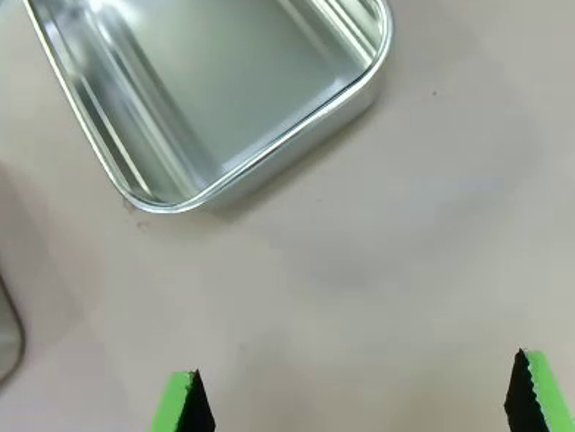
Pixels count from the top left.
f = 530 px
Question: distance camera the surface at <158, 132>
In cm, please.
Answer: The camera is 26.2 cm from the surface at <158, 132>.

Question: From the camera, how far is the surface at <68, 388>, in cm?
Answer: That's 26.5 cm.

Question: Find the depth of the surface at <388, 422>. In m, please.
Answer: Maybe 0.224 m.

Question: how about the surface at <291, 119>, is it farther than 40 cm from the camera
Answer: no

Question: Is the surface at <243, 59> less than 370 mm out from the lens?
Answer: yes

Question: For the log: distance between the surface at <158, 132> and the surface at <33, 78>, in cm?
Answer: Best guess: 10.3 cm.

